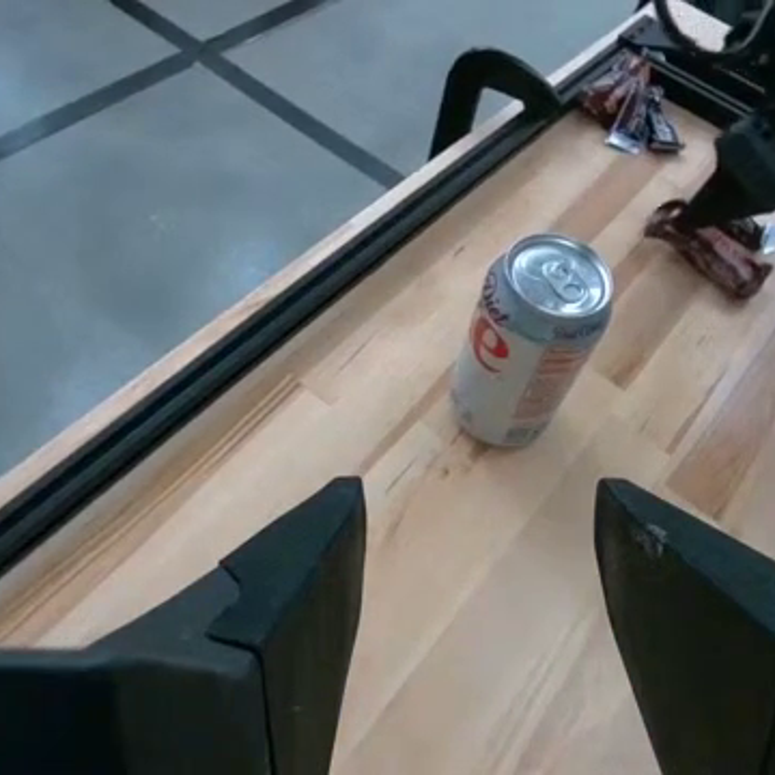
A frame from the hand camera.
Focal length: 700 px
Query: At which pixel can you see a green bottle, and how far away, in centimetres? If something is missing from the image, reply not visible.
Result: not visible
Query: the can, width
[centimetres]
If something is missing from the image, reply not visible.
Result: 6.1 cm.
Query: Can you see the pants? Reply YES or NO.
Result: NO.
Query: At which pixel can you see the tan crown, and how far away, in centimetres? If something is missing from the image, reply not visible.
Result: not visible
